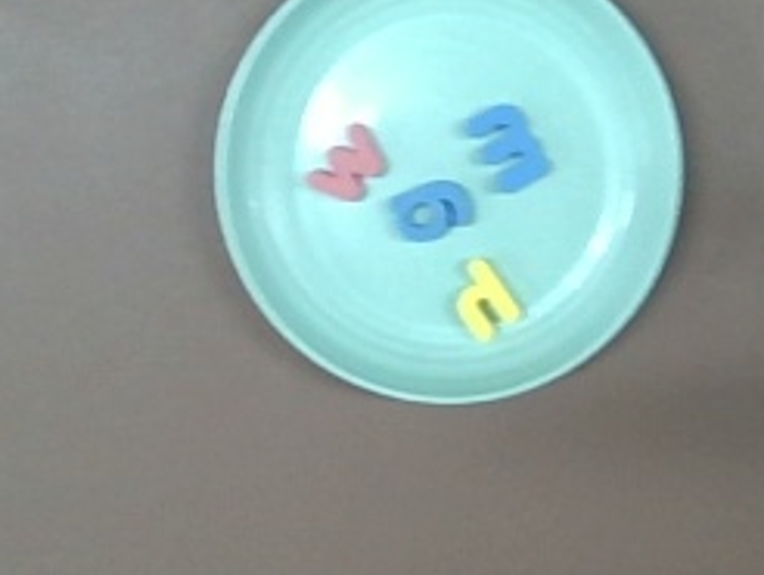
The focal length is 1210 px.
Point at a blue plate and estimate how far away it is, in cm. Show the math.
Position in the image: (448, 128)
Edge pixels: (215, 170), (681, 170)
Size in the image = 681 - 215 = 466 px
True size ≈ 20.0 cm
Distance from the camera = focal length · true size / size in the image = 1210 · 20.0 / 466 = 51.9 cm
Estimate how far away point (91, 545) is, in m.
0.571
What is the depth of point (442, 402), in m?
0.535
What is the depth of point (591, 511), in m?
0.568
